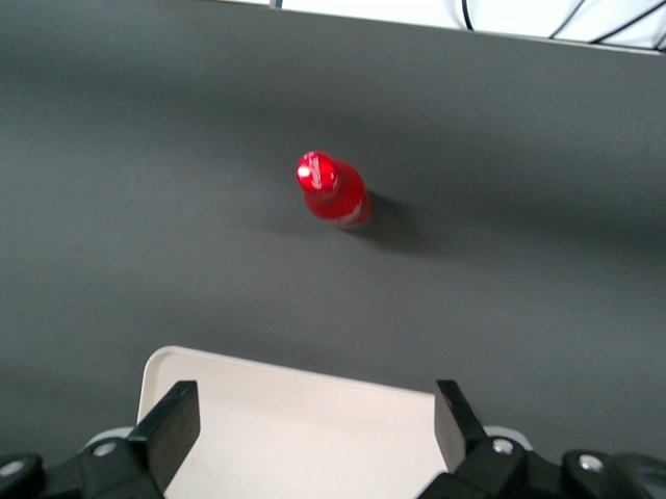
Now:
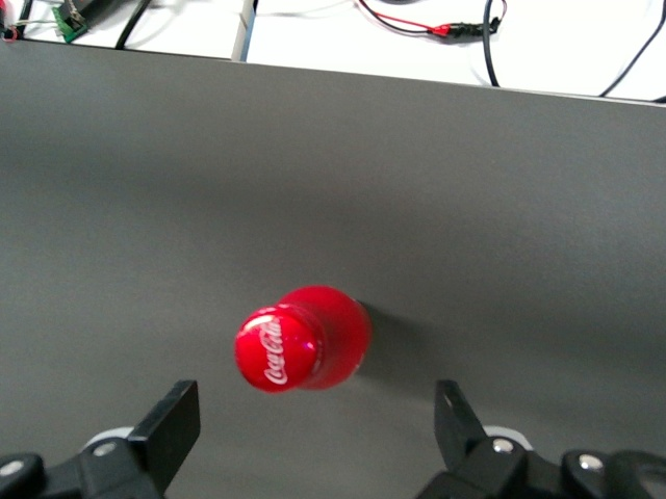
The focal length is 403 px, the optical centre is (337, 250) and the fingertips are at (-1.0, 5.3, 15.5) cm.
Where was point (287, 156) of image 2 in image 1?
[313, 82]
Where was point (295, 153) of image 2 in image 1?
[318, 80]
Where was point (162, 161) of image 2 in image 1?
[221, 85]
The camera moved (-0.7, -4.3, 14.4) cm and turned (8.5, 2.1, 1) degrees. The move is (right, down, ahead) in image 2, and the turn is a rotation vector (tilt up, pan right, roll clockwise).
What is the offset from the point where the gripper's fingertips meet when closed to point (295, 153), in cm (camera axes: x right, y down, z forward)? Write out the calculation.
Match in image 1: (318, 80)
Lens distortion: small
Corrected for the turn = (318, 80) rotated by (-8.5, -2.1, -1) degrees = (302, 147)
Disparity in x = 302 - 295 = 7 px, too small to triangulate
Depth by eye ≈ 33.3 cm
Right of the camera = (x - centre x) · depth / focal length = (295 - 337) · 33.3 / 403 = -3.5 cm
Down from the camera = (y - centre y) · depth / focal length = (153 - 250) · 33.3 / 403 = -8.0 cm
Offset = (right, down, depth) - fingertips = (-3.5, -8.0, 33.3) - (-1.0, 5.3, 15.5) = (-2.5, -13.3, 17.8) cm
Between the fingers? no
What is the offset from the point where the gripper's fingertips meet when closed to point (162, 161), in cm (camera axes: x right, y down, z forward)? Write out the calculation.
Match in image 1: (221, 85)
Lens distortion: small
Corrected for the turn = (221, 85) rotated by (-8.5, -2.1, -1) degrees = (208, 152)
Disparity in x = 208 - 162 = 46 px
Pixels from centre = 208 - 337 = -129 px
Depth = (focal length · move right - pixels from centre · move ahead) / disparity = (403 · (-0.7) - (-129) · 14.4) / 46 = (-282.1 - (-1857.6)) / 46 = 1575.5 / 46 = 34.2 cm
Right of the camera = (x - centre x) · depth / focal length = (162 - 337) · 34.2 / 403 = -14.9 cm
Down from the camera = (y - centre y) · depth / focal length = (161 - 250) · 34.2 / 403 = -7.6 cm
Offset = (right, down, depth) - fingertips = (-14.9, -7.6, 34.2) - (-1.0, 5.3, 15.5) = (-13.9, -12.9, 18.7) cm
Between the fingers? no
